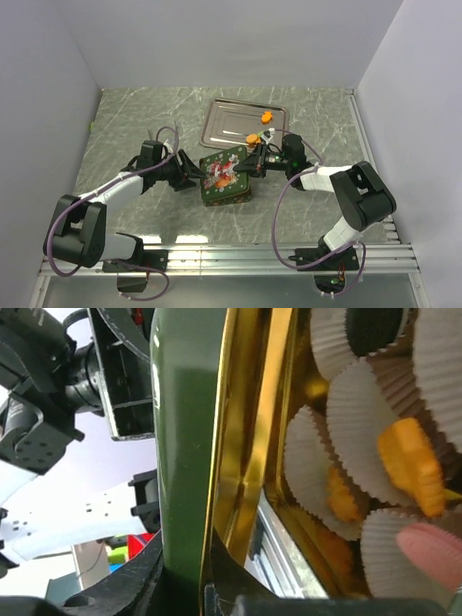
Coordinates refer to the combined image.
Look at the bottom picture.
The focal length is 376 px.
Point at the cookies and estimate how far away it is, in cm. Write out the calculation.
Location: (410, 462)
Edge pixels: (393, 423), (434, 515)
Apparent span = sqrt((434 - 393)^2 + (515 - 423)^2) = 101 px
Physical span: about 4.1 cm
Depth = focal length * physical span / apparent span = 376 * 4.1 / 101 = 15.3 cm
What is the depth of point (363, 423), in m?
0.194
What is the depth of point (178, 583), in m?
0.101
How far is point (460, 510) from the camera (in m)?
0.139
